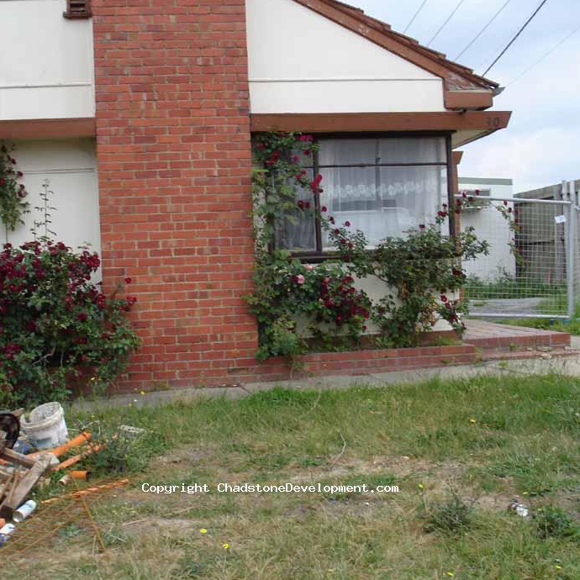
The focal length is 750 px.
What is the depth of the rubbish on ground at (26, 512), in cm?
426.6
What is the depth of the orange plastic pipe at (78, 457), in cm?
498.8
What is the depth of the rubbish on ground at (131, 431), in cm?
561.3
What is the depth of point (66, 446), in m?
5.215
